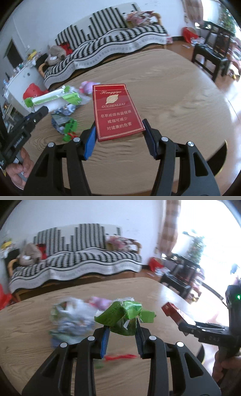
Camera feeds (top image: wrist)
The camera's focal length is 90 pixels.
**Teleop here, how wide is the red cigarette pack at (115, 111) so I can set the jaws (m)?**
0.05 m

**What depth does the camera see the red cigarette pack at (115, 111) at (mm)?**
113 mm

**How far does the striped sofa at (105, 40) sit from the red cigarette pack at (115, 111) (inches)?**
36 in

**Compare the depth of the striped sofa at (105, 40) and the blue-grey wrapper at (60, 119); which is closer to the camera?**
the blue-grey wrapper

